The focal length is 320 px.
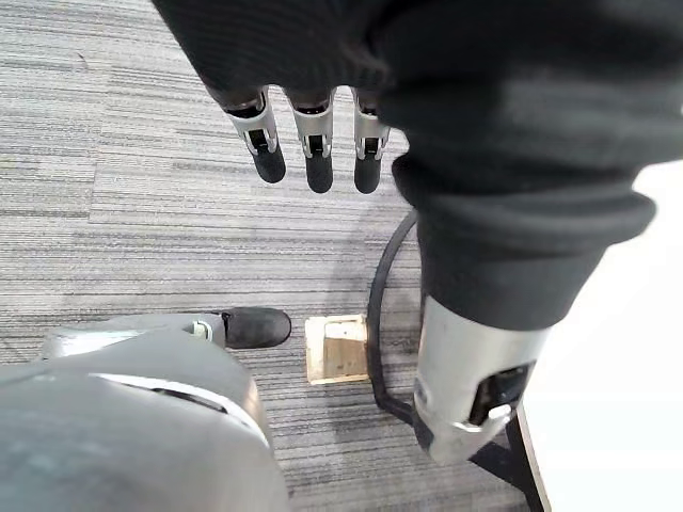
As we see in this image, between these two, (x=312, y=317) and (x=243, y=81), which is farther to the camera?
(x=312, y=317)

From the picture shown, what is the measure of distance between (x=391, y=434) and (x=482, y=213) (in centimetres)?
64.6

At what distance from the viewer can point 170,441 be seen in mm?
96

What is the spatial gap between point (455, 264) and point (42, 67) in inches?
35.56

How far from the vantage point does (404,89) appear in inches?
2.53

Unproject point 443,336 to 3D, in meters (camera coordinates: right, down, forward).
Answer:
(0.022, 0.017, 0.077)

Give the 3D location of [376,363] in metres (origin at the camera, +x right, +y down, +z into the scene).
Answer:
(0.050, 0.188, 0.615)

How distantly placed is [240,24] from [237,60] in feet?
0.045

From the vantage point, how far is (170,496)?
8.2 centimetres

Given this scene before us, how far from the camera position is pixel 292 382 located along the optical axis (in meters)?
0.590

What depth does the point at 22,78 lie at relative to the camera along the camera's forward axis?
598mm

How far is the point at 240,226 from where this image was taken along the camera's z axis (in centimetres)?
62.2

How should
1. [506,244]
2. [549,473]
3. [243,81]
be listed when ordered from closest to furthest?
1. [506,244]
2. [243,81]
3. [549,473]

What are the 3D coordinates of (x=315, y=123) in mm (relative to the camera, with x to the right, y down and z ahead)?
(-18, -74, 168)

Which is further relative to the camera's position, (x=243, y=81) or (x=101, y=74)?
(x=101, y=74)

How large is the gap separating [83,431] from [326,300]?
54.7 centimetres

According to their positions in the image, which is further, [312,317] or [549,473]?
[312,317]

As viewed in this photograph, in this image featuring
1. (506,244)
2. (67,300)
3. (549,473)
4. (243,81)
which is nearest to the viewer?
(506,244)

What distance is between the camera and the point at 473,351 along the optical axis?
74 mm

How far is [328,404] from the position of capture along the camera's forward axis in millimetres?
597

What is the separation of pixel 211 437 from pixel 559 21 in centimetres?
13.5

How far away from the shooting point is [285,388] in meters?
0.585

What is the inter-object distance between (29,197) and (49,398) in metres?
0.686
